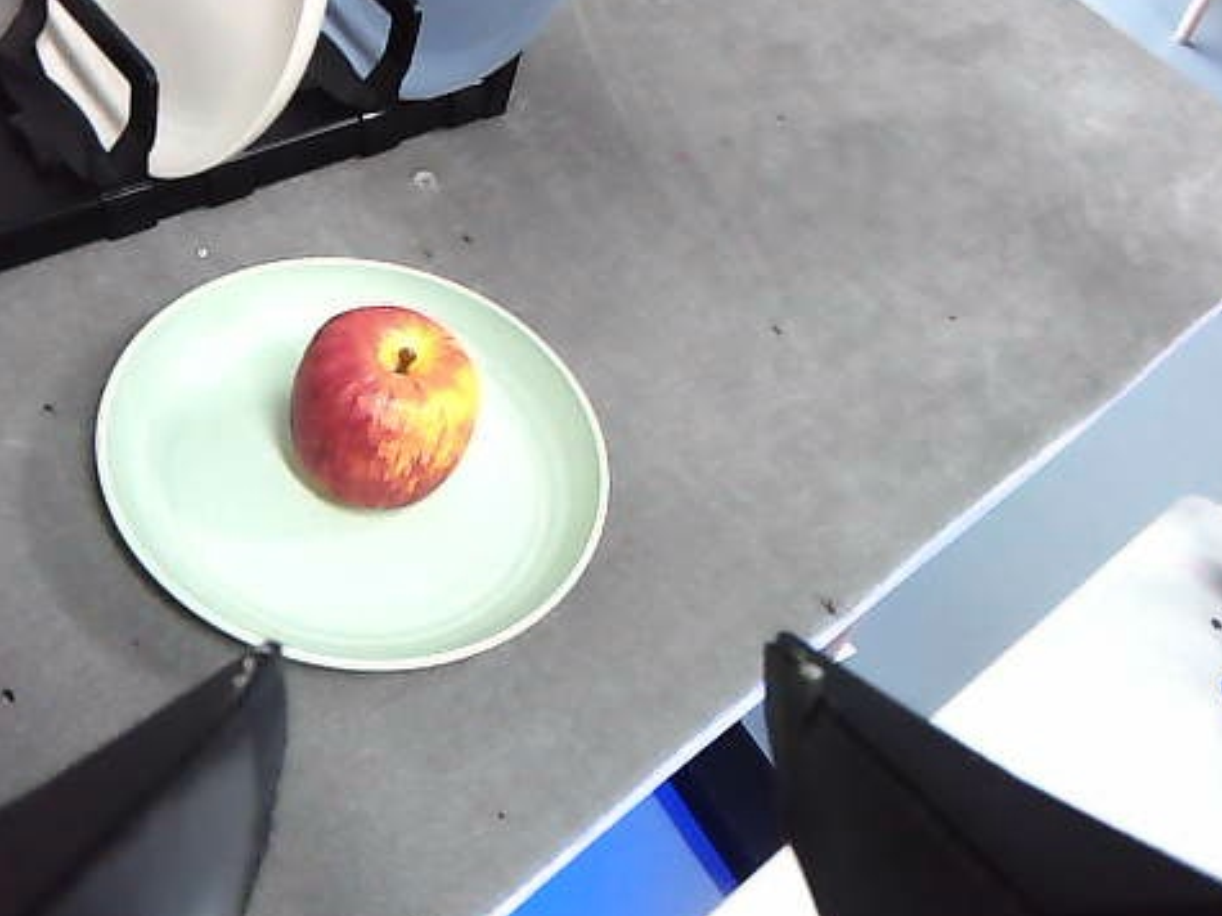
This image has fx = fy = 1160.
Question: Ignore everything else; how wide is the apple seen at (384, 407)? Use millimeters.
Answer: 73 millimeters

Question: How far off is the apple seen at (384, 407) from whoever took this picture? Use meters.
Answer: 0.423 meters

